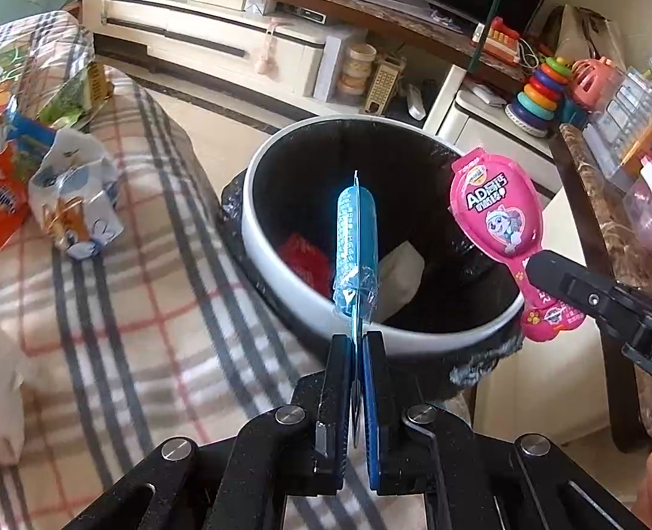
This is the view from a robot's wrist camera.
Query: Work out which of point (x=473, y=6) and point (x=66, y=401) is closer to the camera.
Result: The nearer one is point (x=66, y=401).
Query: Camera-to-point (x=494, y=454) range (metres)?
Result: I'd estimate 0.068m.
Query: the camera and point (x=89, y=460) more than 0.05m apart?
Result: Yep
